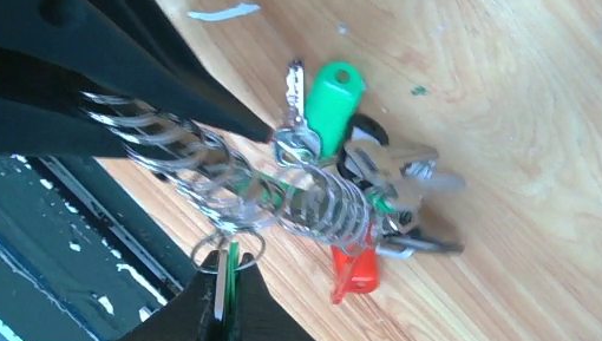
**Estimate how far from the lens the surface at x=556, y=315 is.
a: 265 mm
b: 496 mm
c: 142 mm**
a

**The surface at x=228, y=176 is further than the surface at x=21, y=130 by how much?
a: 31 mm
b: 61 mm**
a

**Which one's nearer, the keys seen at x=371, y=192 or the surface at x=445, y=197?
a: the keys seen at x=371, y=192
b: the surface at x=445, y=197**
a

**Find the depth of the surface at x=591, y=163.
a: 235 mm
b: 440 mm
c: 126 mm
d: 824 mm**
a

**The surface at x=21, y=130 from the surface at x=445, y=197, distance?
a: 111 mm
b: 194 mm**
b

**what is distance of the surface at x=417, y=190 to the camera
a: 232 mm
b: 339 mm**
a

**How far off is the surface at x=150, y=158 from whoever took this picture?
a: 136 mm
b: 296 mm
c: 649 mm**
a

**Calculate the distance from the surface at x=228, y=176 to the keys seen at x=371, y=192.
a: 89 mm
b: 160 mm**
a

